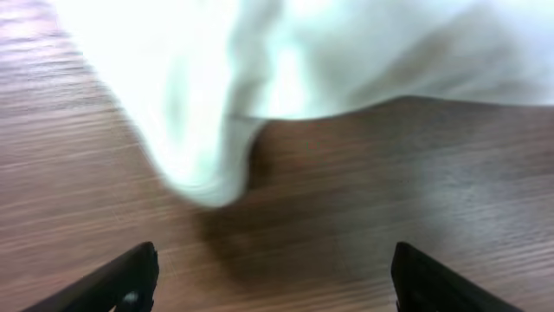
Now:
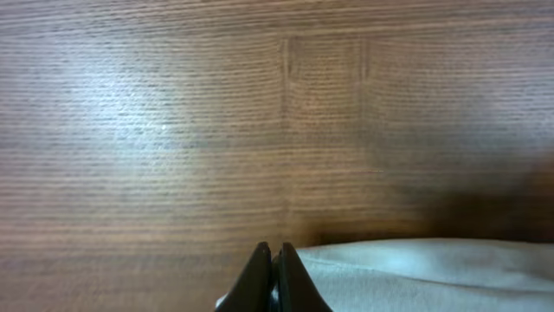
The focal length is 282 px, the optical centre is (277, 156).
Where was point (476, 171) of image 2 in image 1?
out of view
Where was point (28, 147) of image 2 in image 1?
out of view
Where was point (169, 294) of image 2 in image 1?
out of view
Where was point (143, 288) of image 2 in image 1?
out of view
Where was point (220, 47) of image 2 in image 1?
out of view
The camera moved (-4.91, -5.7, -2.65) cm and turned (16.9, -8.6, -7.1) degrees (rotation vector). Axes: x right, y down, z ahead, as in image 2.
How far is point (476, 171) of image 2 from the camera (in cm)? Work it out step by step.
In image 1: out of view, so can't triangulate
Depth by eye ≈ 13.4 cm
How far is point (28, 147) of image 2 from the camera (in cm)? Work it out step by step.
In image 1: out of view, so can't triangulate
Depth by eye ≈ 13.1 cm
